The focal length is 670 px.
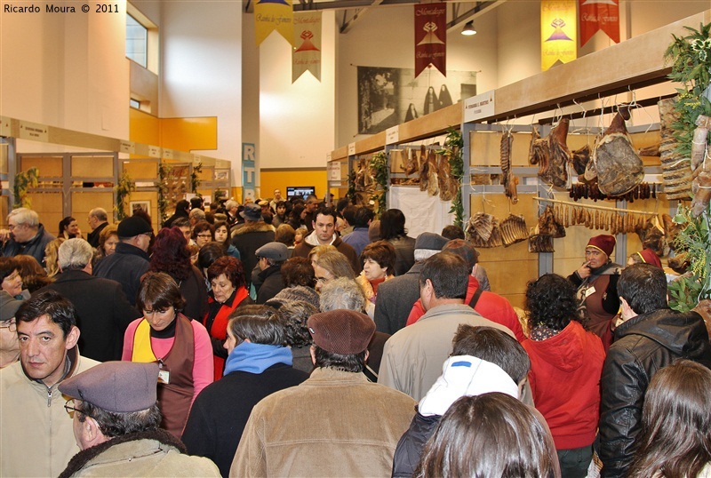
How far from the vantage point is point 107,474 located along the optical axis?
62.5 inches

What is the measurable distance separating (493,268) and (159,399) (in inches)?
169

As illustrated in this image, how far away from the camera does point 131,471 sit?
1.61m

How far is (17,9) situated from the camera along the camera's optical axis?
41.8ft

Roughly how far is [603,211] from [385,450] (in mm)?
4778

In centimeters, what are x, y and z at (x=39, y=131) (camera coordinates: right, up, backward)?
(-378, 129, -804)

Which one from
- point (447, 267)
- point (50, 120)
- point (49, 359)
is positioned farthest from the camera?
point (50, 120)

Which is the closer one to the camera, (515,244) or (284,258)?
(284,258)

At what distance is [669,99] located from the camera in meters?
3.71

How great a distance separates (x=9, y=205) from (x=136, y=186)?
4.12 m

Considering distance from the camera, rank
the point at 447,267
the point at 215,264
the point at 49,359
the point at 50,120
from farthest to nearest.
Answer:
the point at 50,120 → the point at 215,264 → the point at 447,267 → the point at 49,359

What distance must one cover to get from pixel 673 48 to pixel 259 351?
2590mm

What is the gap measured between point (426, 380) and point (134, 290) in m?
2.69

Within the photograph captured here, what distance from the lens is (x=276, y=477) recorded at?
2045mm

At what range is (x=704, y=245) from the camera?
11.0 ft

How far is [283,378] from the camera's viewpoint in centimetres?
249

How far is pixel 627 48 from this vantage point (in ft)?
13.1

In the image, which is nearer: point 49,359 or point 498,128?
point 49,359

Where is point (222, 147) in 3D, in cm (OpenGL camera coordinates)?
(-417, 286, -2106)

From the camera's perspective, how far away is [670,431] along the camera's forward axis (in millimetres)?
1837

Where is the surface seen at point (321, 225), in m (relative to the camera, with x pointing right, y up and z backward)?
(-0.32, 0.13, -6.20)

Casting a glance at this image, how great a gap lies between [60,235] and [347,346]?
6.69m

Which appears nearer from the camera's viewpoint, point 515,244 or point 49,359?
point 49,359
